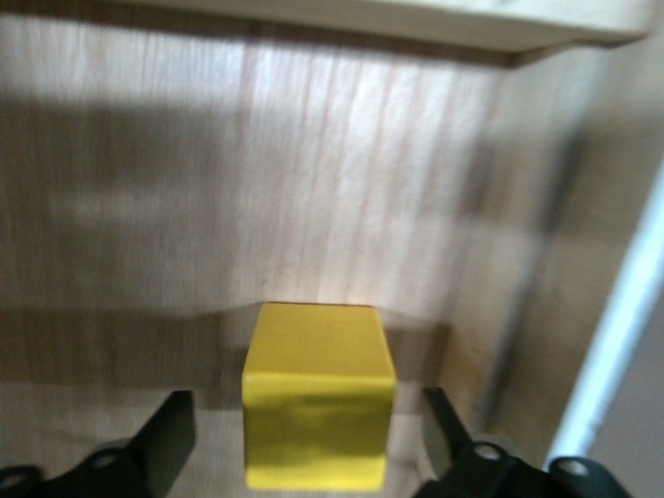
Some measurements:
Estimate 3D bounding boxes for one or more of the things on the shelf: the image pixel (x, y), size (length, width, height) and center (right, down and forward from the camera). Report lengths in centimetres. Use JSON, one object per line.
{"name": "yellow cube", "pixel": [320, 381], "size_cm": [5.3, 4.9, 4.8], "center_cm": [-0.6, 5.5, 15.9]}

